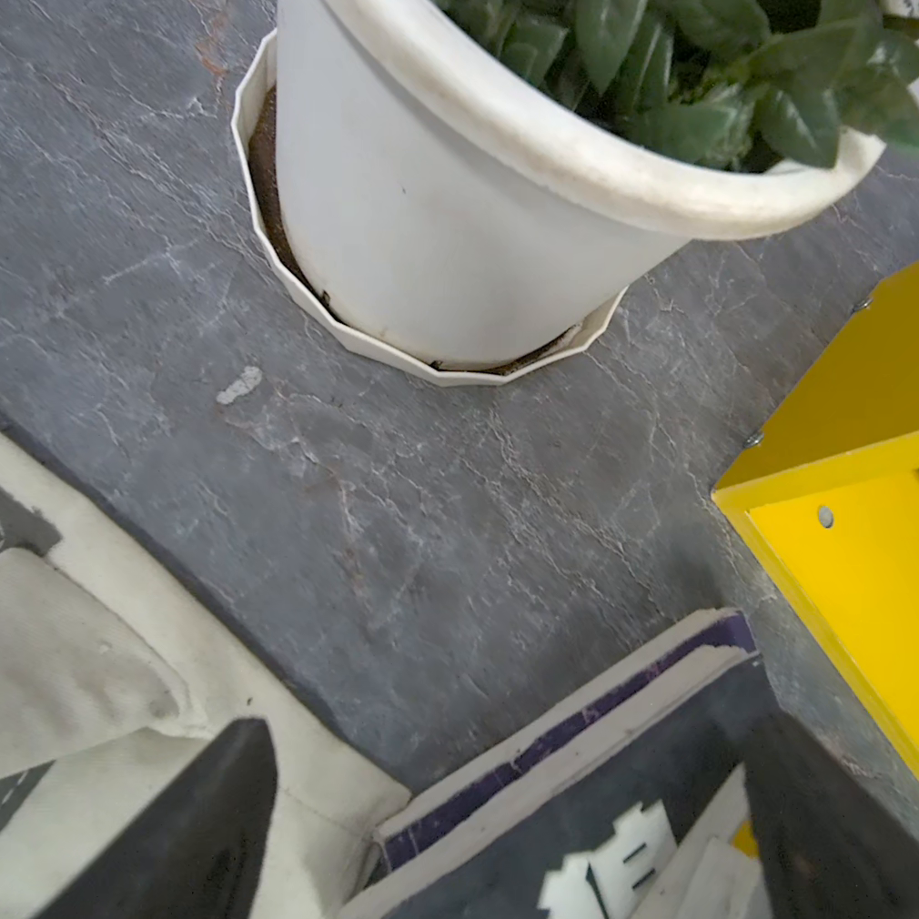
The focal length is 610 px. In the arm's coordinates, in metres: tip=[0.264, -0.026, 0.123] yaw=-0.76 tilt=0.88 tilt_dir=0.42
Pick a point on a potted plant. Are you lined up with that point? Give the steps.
Potted plant: pixel (600, 65)
Going straight down, the gripper lands at: (337, 696)
Gap right in the image ≈ 0.012 m
Gap up in the image ≈ 0.111 m
Image right, in the arm's axes = (cos(yaw), sin(yaw)) = (cos(-0.76), sin(-0.76)) = (0.725, -0.689)
Image up, in the arm's axes = (-sin(yaw), cos(yaw)) = (0.689, 0.725)
Move = gap right · image right + gap up · image up = 0.012 · (0.725, -0.689) + 0.111 · (0.689, 0.725) = (0.085, 0.072) m
Goal = tip + move = (0.264, -0.026) + (0.085, 0.072) = (0.349, 0.046) m
Distance to move = √(0.085² + 0.072²) = 0.111 m
Lined up (within 0.02 m)? 0.111 ≥ 0.02, so no
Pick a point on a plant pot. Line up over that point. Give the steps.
Plant pot: pixel (472, 214)
Going straight down, the gripper lands at: (337, 696)
Gap right in the image ≈ 0.002 m
Gap up in the image ≈ 0.103 m
Image right, in the arm's axes = (cos(yaw), sin(yaw)) = (cos(-0.76), sin(-0.76)) = (0.725, -0.689)
Image up, in the arm's axes = (-sin(yaw), cos(yaw)) = (0.689, 0.725)
Move = gap right · image right + gap up · image up = 0.002 · (0.725, -0.689) + 0.103 · (0.689, 0.725) = (0.072, 0.073) m
Goal = tip + move = (0.264, -0.026) + (0.072, 0.073) = (0.336, 0.047) m
Distance to move = √(0.072² + 0.073²) = 0.103 m
Lined up before moving (within 0.02 m)? 0.103 ≥ 0.02, so no
